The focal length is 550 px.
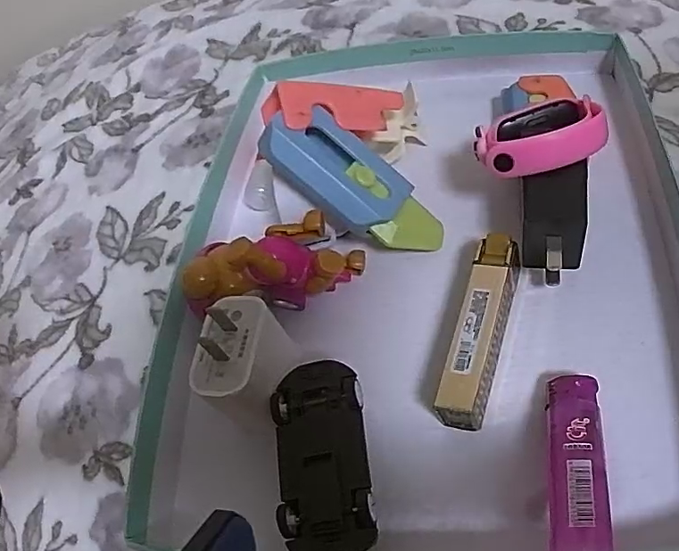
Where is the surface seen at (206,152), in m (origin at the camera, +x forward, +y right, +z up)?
(0.363, -0.093, 0.085)

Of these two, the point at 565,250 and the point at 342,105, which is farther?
the point at 342,105

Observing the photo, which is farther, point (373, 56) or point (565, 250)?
point (373, 56)

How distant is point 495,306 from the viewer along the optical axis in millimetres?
207

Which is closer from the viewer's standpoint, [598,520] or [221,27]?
[598,520]

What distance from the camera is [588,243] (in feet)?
0.779

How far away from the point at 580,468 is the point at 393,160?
19.3 cm

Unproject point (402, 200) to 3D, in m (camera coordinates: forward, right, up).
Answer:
(0.246, 0.028, 0.034)

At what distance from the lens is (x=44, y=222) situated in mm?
385

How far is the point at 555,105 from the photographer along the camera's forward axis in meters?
0.242

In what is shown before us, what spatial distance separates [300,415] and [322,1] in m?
0.389

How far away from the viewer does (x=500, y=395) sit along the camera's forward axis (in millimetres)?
209

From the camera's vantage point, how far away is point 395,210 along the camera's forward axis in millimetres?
242

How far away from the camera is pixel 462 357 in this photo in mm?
199

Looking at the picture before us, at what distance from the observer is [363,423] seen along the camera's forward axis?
0.649ft

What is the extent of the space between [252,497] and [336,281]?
0.340ft

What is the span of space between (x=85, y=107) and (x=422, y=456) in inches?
17.83
